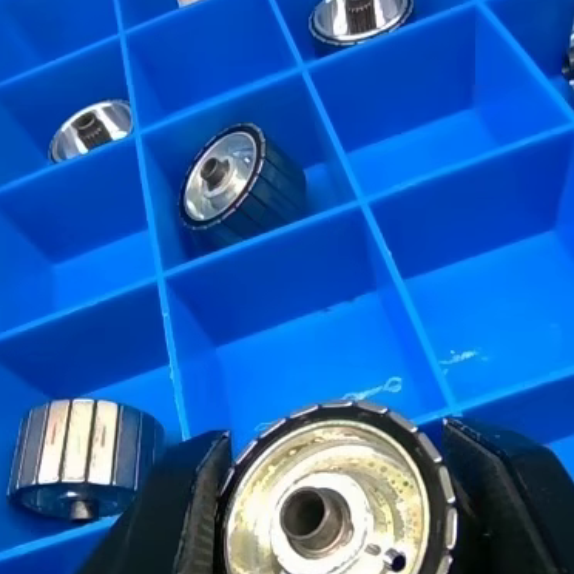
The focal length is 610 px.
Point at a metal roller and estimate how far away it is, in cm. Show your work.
Position in the image: (344, 545)
Edges: (218, 531), (468, 556)
Size in the image = sqrt((468 - 218)**2 + (556 - 531)**2) = 251 px
True size ~ 3.5 cm
Depth = focal length * true size / size in the image = 610 * 3.5 / 251 = 8.5 cm
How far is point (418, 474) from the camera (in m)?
0.086
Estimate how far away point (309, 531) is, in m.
0.088
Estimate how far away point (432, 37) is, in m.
0.152
